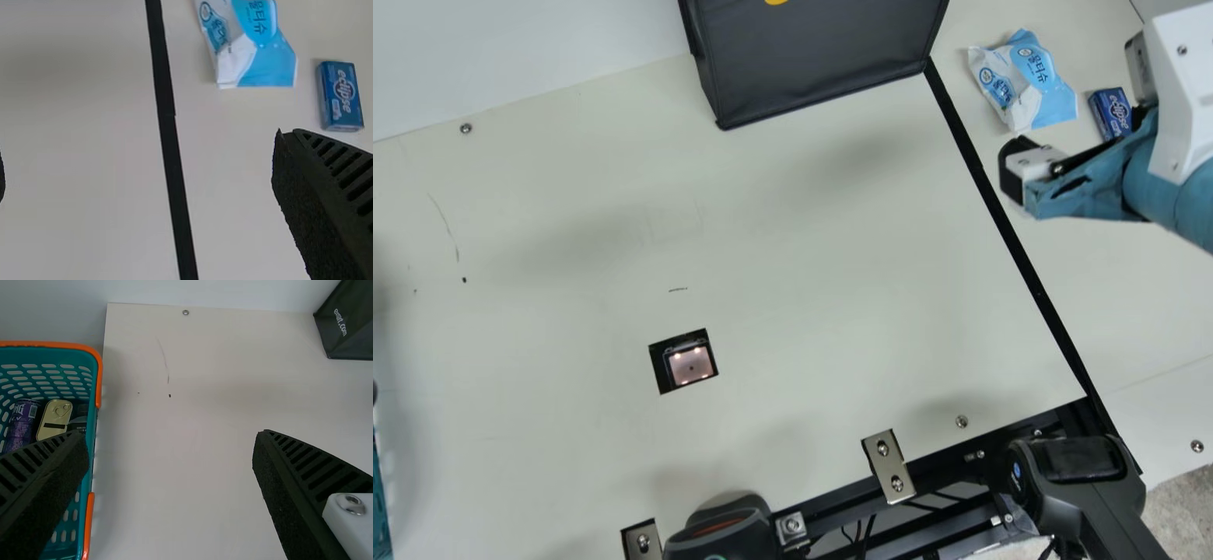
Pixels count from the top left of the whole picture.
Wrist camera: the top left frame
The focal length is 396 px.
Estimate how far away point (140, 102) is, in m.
0.421
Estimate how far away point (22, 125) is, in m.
0.399
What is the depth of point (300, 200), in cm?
9.5
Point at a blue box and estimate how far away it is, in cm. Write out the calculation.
Position in the image: (341, 95)
Edge pixels: (335, 62), (343, 131)
Size in pixels = sqrt((343 - 335)^2 + (131 - 62)^2) = 69 px
Real size: about 8.0 cm
Distance from the camera = focal length * real size / size in pixels = 396 * 8.0 / 69 = 45.9 cm
